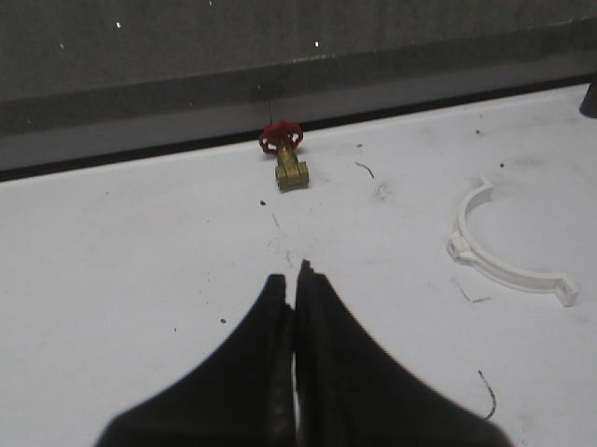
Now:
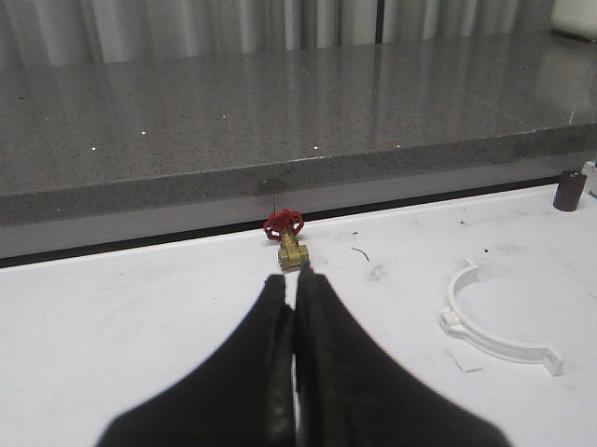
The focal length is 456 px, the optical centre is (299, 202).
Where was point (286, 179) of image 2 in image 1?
[283, 83]
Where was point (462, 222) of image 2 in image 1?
[477, 131]
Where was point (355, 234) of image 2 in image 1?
[360, 146]
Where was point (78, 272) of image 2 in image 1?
[60, 189]
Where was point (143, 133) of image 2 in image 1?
[118, 26]
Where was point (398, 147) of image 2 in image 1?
[412, 43]
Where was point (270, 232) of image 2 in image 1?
[267, 145]
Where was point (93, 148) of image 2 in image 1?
[62, 45]
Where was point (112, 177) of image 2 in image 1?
[84, 83]
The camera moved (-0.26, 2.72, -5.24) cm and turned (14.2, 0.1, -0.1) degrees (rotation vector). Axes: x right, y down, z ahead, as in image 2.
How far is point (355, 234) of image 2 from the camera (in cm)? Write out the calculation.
Same point in image 1: (360, 146)
Lens distortion: small
Without the rotation = (360, 146) rotated by (-14.2, -0.1, 0.1) degrees = (359, 260)
Shift in y = 260 - 234 = 26 px
Pixels from centre = 260 - 202 = 58 px
Depth = (focal length * move down - pixels from centre * move ahead) / shift = (456 * 2.72 - 58 * (-5.24)) / 26 = (1240.32 - (-303.92)) / 26 = 1544.24 / 26 = 59.4 cm
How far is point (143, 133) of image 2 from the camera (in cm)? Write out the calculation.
Same point in image 1: (118, 26)
Lens distortion: small
Without the rotation = (118, 26) rotated by (-14.2, -0.1, 0.1) degrees = (128, 146)
Shift in x = 128 - 143 = -15 px
Pixels from centre = 128 - 299 = -171 px
Depth = (focal length * move right - pixels from centre * move ahead) / shift = (456 * (-0.26) - (-171) * (-5.24)) / (-15) = (-118.56 - 896.04) / (-15) = -1014.6 / (-15) = 67.6 cm
